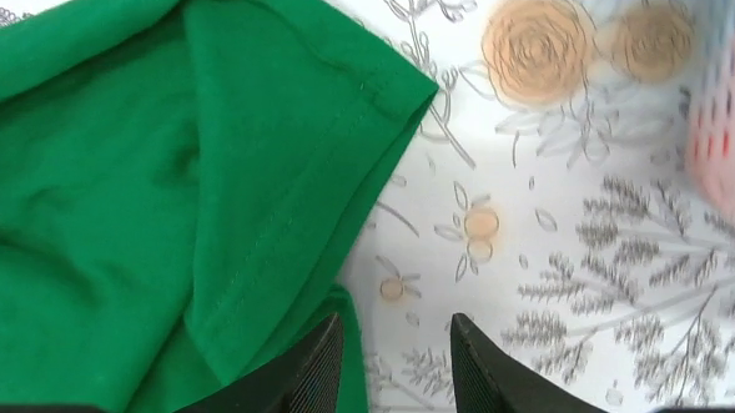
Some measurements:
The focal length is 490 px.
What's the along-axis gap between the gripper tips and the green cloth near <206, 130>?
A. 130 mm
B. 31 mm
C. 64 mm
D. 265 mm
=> C. 64 mm
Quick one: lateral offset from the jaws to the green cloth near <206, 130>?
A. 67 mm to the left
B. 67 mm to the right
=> A. 67 mm to the left
